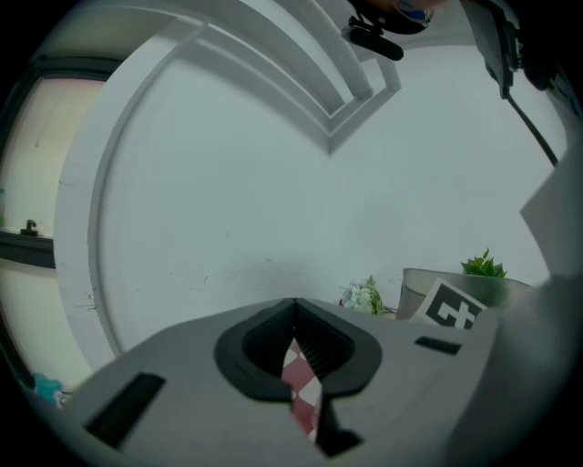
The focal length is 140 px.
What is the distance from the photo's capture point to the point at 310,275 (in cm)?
71.5

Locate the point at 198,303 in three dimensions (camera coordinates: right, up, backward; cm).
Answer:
(-27.5, -19.6, -31.9)

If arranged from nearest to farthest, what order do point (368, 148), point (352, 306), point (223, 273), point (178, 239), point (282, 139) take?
point (178, 239), point (223, 273), point (352, 306), point (282, 139), point (368, 148)

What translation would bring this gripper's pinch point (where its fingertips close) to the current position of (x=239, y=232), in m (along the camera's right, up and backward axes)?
(-0.182, 0.061, -0.300)

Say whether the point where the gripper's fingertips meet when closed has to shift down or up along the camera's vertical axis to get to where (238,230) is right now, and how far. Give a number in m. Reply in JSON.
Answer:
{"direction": "up", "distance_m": 0.066}

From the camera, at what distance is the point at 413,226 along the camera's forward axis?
1.572 ft

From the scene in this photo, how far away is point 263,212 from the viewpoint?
473 millimetres

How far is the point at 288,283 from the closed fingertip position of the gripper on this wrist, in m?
0.511

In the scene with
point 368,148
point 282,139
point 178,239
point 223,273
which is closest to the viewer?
point 178,239

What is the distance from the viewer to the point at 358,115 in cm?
62.5

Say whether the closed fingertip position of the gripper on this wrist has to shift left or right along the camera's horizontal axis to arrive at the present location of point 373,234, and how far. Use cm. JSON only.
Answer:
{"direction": "right", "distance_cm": 36.6}

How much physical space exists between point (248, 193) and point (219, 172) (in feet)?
0.357

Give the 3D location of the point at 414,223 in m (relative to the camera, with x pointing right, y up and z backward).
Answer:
(0.512, 0.049, -0.474)

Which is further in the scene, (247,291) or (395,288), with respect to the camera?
(395,288)

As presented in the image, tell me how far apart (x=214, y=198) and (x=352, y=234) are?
0.627 metres

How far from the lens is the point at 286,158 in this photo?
528mm

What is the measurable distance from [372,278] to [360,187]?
0.449 m

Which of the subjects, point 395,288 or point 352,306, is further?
point 395,288

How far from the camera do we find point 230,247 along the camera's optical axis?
1.284 ft

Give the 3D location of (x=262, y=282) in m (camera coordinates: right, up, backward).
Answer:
(-0.119, -0.179, -0.489)

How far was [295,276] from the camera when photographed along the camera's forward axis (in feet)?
2.054

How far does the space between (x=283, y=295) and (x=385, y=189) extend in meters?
0.682

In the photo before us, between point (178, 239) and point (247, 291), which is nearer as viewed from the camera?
point (178, 239)

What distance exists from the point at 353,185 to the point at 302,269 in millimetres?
512

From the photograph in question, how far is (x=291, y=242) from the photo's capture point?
1.925 feet

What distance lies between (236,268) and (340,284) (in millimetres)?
557

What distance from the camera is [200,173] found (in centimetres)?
30.6
